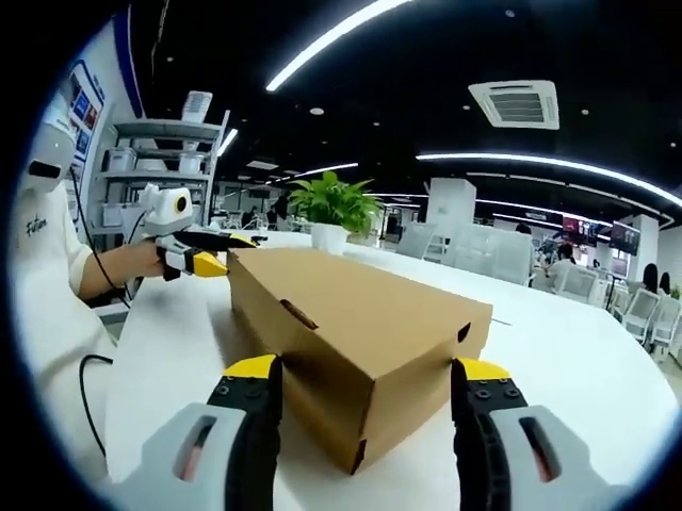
Straight-line distance, the surface at (262, 193) to the surface at (520, 368), in metres? Leave out the unit.
6.129
Which is the more faraway one, the surface at (520, 368) or the surface at (382, 119)?
surface at (382, 119)
I'd like the distance from the camera to the surface at (294, 242). (Unit: metres) Leave out the unit.
1.159
Distance of the surface at (225, 137) from the lens, in metres? Leave out the unit.
3.630
How far does the camera sit from the surface at (262, 193), in metres? Leave out the unit.
5.357
